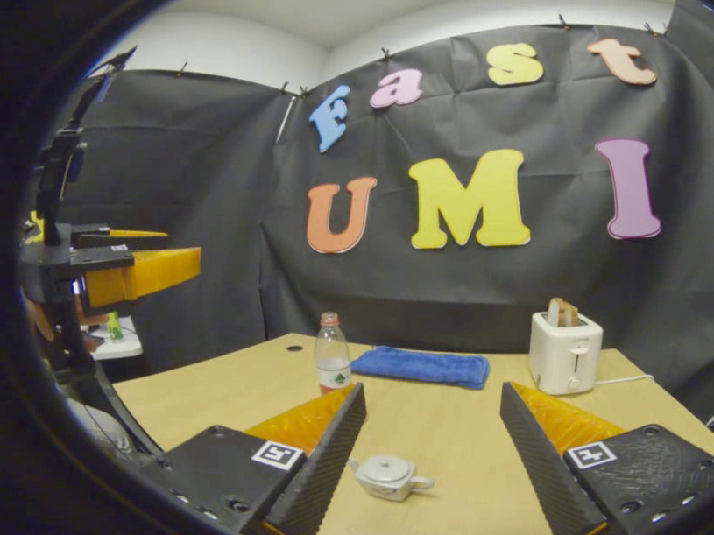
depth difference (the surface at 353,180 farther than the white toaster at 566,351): 57.1 cm.
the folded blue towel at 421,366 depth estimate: 61.2 cm.
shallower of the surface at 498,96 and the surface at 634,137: The surface at 634,137.
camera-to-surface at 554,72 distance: 48.4 cm.
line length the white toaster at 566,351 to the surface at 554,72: 89.4 cm.
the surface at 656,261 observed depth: 36.3 cm.
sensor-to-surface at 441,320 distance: 73.2 cm.
